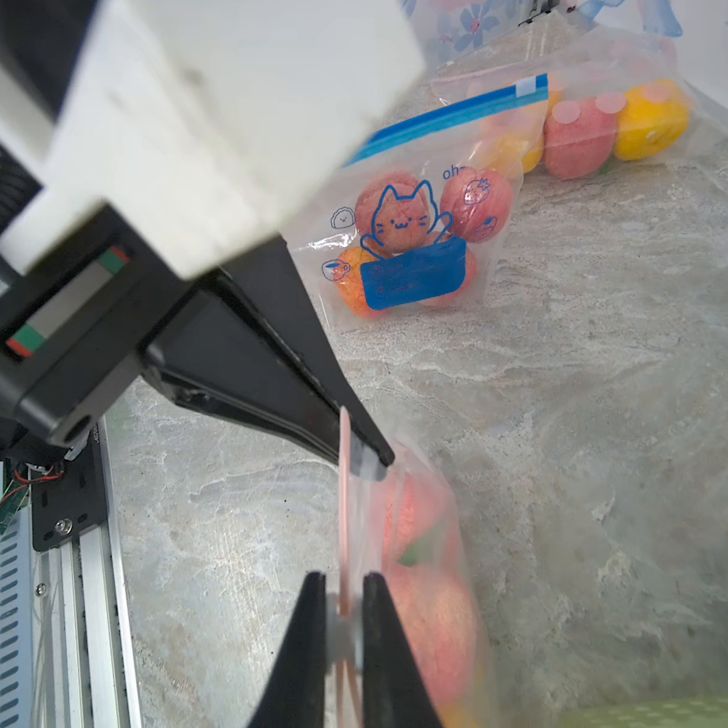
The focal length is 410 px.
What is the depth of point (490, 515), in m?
0.320
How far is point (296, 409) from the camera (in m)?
0.112
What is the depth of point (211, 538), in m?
0.358
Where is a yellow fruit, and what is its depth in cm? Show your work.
Location: (656, 114)
Edge pixels: (618, 116), (687, 125)
Size in the image = √((687 − 618)² + (125 − 116)²) = 70 px
Real size ≈ 6.7 cm
Distance from the camera = focal length × real size ÷ size in the image = 410 × 6.7 ÷ 70 = 39.2 cm
